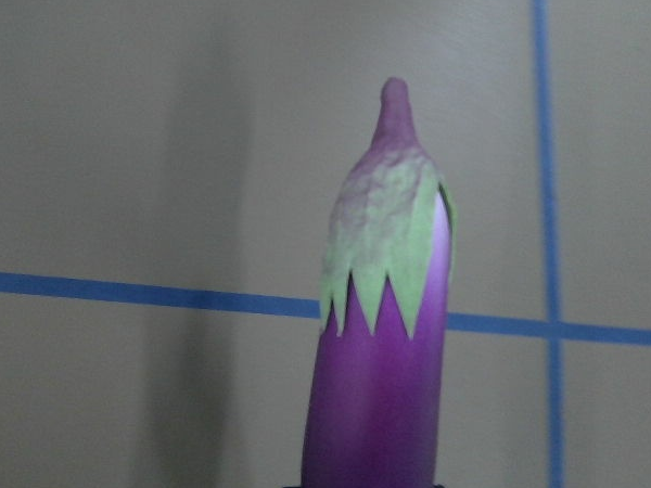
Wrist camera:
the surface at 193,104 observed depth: 283 mm.
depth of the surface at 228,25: 290 mm.
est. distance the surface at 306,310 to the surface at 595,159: 203 mm.
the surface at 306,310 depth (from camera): 281 mm.
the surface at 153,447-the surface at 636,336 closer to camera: The surface at 153,447.
